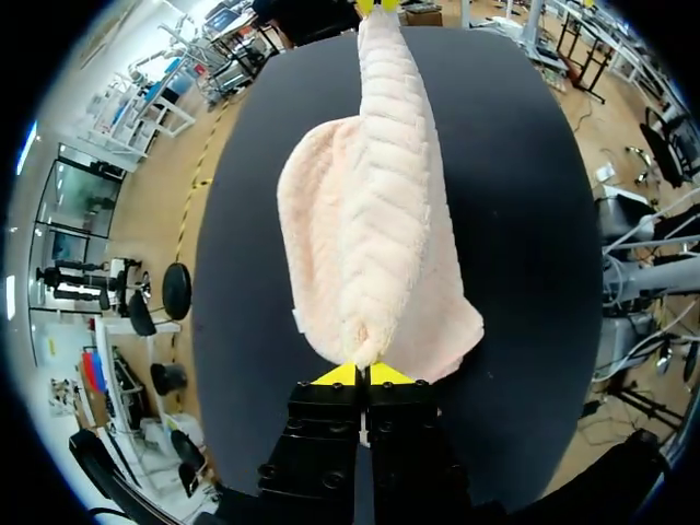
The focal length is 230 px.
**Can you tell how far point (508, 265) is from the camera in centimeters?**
23.3

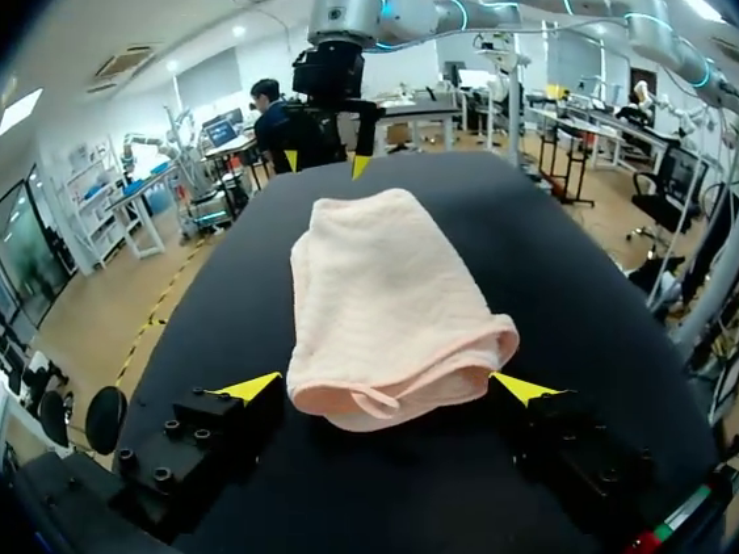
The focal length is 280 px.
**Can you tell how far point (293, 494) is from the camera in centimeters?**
16.2

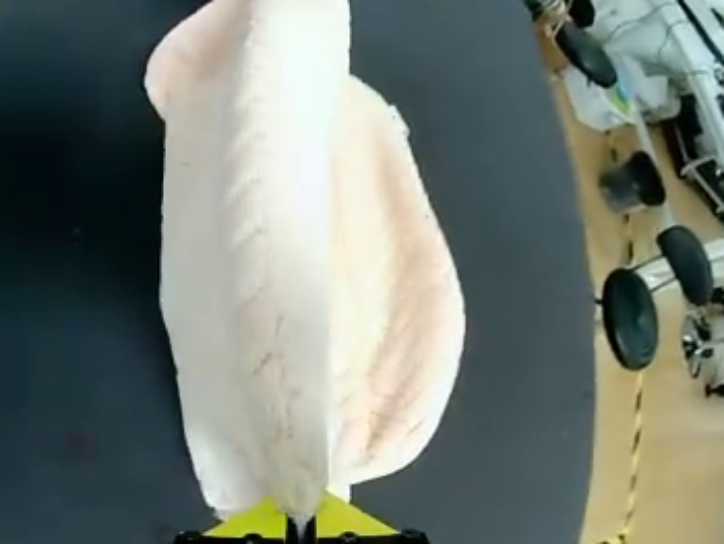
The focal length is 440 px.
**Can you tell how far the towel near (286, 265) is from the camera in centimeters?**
12.1

